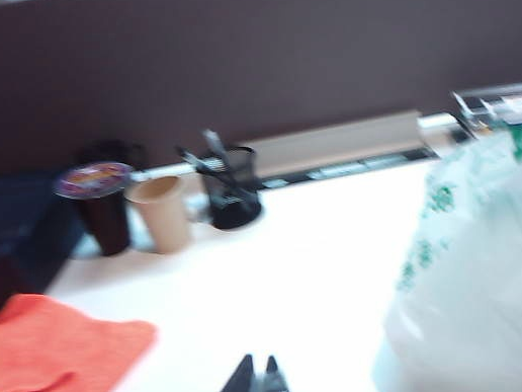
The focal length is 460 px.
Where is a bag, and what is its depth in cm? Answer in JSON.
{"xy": [509, 278], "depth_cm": 32.4}
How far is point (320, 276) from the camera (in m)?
0.549
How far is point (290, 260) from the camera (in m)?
0.584
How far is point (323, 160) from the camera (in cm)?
83.3
